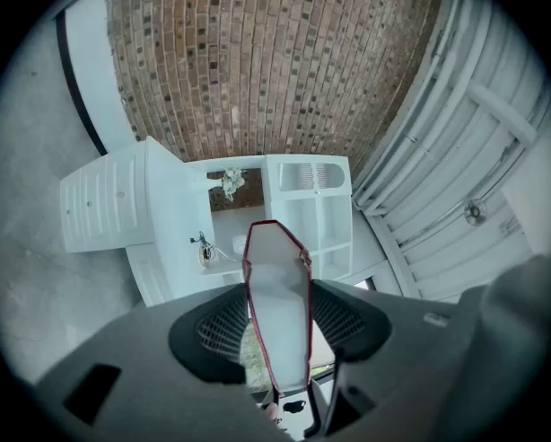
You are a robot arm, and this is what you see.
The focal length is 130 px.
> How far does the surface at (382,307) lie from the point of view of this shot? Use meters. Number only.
0.055
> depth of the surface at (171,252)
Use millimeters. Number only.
494
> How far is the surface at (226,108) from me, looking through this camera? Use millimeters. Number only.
679
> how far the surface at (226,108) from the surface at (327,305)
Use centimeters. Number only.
103.9
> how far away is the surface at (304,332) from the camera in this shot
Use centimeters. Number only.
11.3
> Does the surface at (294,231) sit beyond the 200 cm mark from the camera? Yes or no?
no
